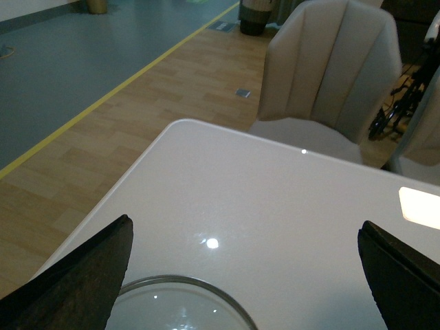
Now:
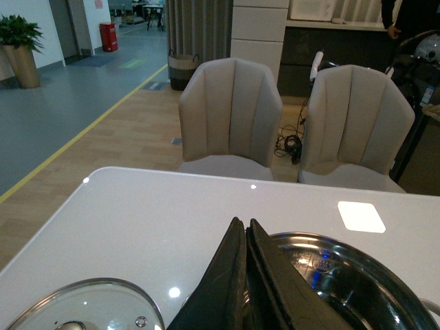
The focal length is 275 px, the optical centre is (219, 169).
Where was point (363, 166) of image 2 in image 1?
out of view
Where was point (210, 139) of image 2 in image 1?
[291, 98]
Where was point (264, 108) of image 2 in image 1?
[372, 70]
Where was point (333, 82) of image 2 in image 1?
out of view
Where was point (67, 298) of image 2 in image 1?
[148, 294]
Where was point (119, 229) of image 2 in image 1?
[207, 206]
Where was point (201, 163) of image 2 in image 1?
[277, 125]
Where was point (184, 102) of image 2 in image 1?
[273, 50]
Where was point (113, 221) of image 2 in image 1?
[199, 193]
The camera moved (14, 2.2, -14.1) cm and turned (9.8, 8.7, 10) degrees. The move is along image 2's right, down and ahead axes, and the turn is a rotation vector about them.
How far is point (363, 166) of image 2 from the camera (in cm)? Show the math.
In image 1: out of view, so can't triangulate
Depth ≈ 139.4 cm
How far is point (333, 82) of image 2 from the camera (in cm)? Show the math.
In image 1: out of view, so can't triangulate
Depth ≈ 123.5 cm
